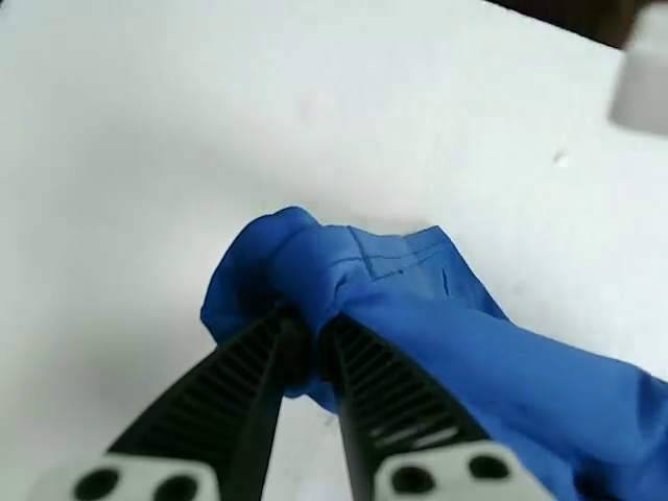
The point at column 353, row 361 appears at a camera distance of 109 mm.
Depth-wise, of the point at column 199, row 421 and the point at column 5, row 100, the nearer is the point at column 199, row 421.
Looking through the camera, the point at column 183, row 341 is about 338 mm away.
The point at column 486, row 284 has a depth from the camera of 347 mm.
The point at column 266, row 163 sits 374 mm from the camera.
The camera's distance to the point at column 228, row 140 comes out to 379 mm.
